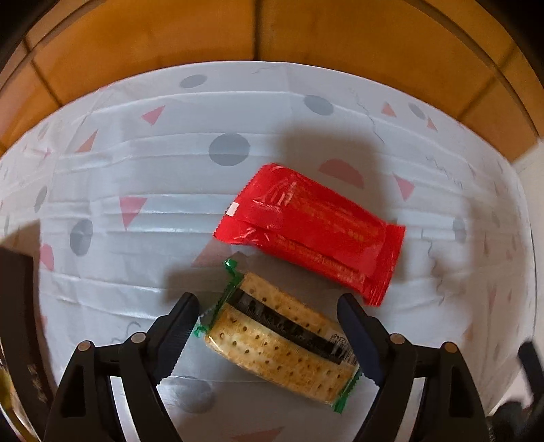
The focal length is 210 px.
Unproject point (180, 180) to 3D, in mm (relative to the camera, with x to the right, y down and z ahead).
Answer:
(-62, -40, 134)

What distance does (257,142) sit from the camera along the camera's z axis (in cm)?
14.8

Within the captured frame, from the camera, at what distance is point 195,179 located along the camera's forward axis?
0.136 meters

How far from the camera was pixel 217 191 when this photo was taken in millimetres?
135

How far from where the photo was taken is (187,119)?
0.150 m

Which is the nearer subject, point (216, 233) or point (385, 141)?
point (216, 233)

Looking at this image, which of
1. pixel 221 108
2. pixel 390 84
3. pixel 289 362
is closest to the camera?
pixel 289 362

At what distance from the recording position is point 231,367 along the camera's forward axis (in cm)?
10.6

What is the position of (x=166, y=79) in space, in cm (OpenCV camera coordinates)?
(-11.6, -18.1, 16.8)

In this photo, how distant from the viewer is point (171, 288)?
115mm

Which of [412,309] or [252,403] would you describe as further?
[412,309]

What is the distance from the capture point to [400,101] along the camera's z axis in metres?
0.193

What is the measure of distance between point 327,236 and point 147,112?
0.197m

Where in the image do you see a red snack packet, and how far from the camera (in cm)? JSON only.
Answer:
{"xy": [313, 228], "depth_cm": 12.1}

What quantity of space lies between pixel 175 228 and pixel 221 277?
0.043 m

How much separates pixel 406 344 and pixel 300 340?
2.17 inches

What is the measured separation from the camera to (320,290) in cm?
12.4

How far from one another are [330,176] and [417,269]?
0.336 ft
